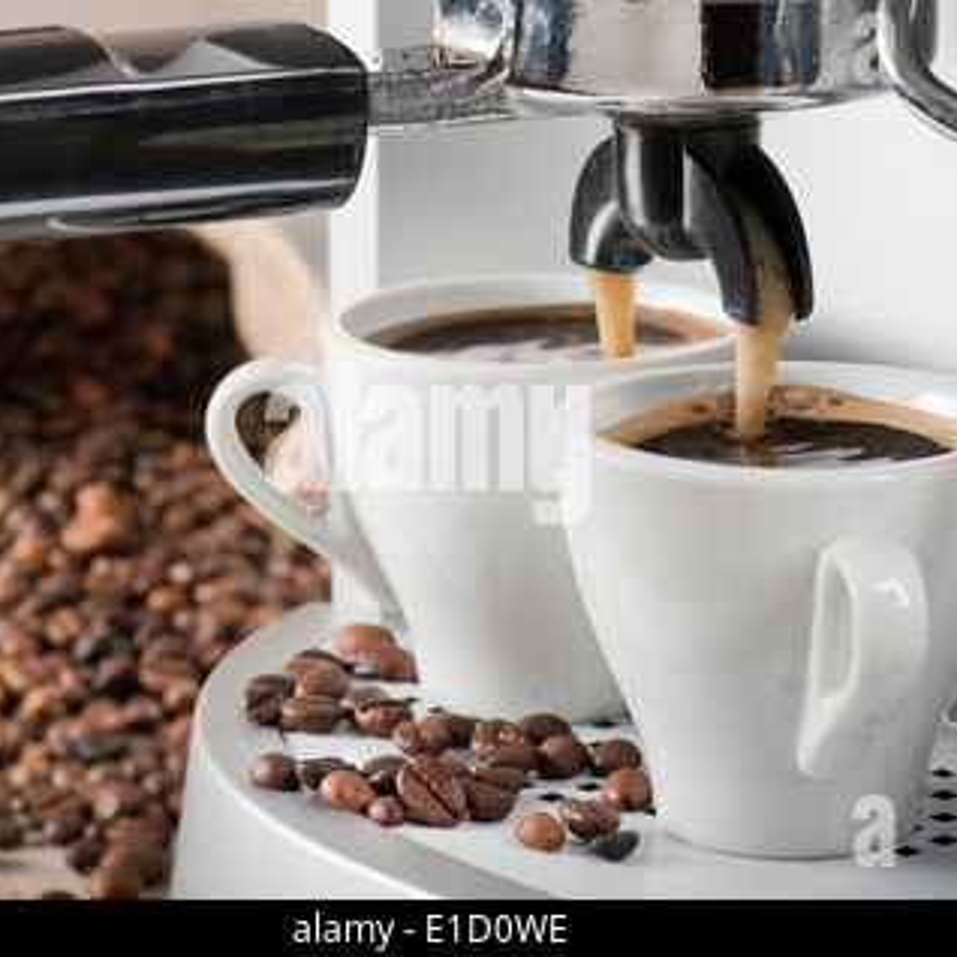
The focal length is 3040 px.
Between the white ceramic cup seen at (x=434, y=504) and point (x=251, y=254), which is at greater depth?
point (x=251, y=254)
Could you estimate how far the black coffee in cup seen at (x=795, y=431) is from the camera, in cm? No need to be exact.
42 cm
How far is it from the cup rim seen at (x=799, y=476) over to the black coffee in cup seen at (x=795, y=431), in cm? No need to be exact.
3 cm
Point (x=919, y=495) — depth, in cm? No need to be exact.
40 cm
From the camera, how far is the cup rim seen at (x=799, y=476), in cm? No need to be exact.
39 cm
